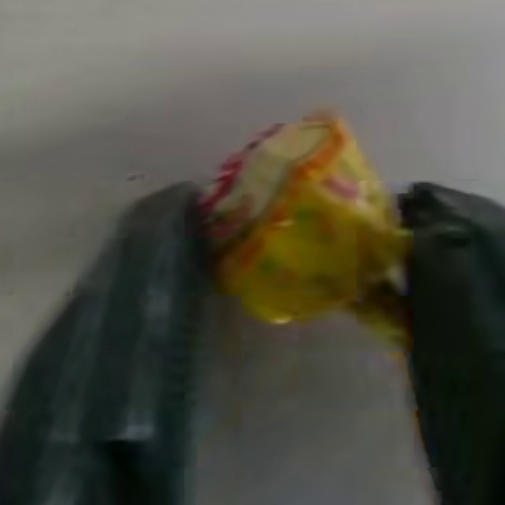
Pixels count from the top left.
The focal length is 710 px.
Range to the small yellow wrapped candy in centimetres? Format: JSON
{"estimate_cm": 8.8}

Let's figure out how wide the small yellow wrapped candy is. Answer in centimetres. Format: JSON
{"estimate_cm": 2.6}

